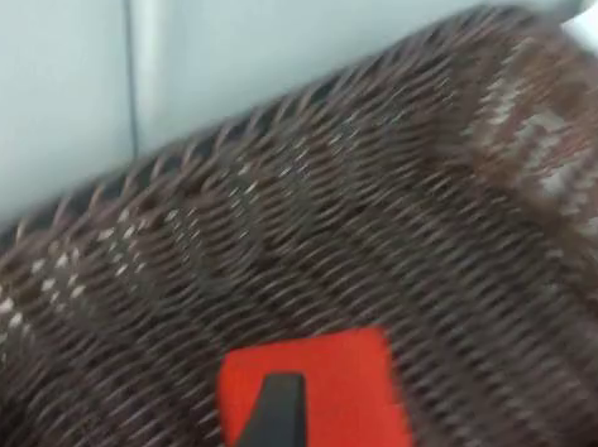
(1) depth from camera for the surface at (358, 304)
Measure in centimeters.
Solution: I'd estimate 30.8 cm.
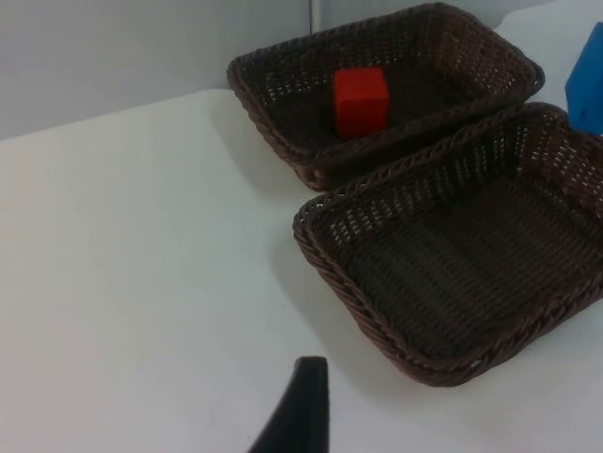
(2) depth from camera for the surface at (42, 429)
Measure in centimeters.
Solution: I'd estimate 42.9 cm.
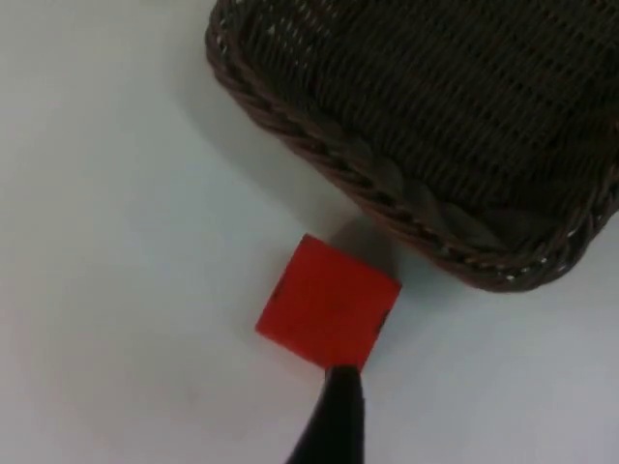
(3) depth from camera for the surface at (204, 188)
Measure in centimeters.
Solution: I'd estimate 32.3 cm.
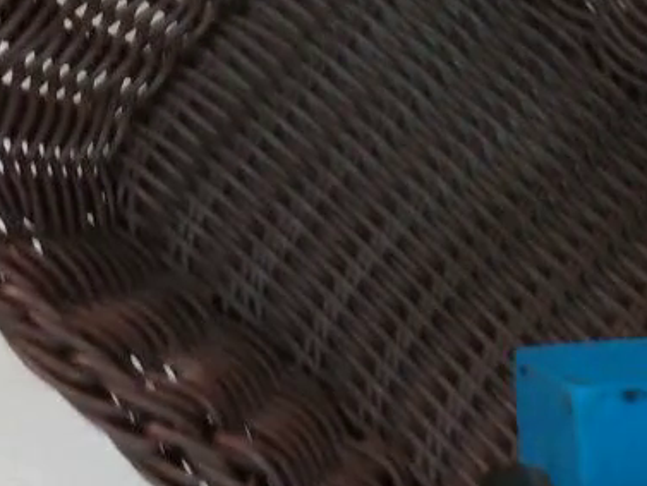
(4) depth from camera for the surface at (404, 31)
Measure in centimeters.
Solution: I'd estimate 30.3 cm.
